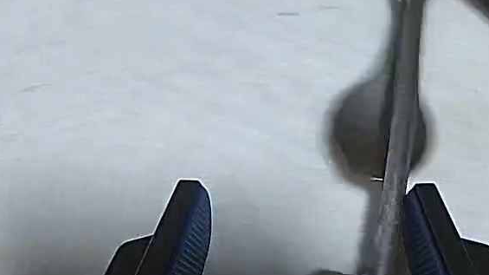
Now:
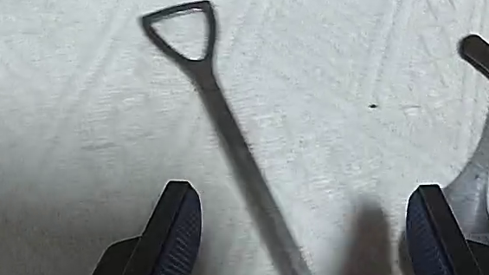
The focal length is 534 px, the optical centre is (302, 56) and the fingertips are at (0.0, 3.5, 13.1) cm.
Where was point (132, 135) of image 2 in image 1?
[69, 71]
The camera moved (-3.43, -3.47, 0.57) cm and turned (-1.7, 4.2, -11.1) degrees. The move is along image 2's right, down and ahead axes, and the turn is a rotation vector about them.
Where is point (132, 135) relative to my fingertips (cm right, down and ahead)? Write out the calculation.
Match in image 1: (69, 71)
Lens distortion: significant, but it mostly cancels in the depth
With the camera's turn undone = (69, 71) rotated by (1.7, -4.2, 11.1) degrees = (24, 5)
Parallax in y = 5 − 135 = -130 px
Pixels from centre = 5 − 56 = -51 px
Depth = (focal length × move down − pixels from centre × move ahead) ÷ parallax = (534 × (-3.47) − (-51) × 0.57) ÷ (-130) = (-1852.98 − (-29.07)) ÷ (-130) = -1823.91 ÷ (-130) = 14.0 cm
Right of the camera ≈ -4.7 cm
Down from the camera ≈ 2.2 cm
From the fingertips = (right, down, depth) − fingertips = (-4.7, 2.2, 14.0) − (0.0, 3.5, 13.1) = (-4.7, -1.3, 0.9) cm
If I closed now, would that point be between the fingertips? maybe
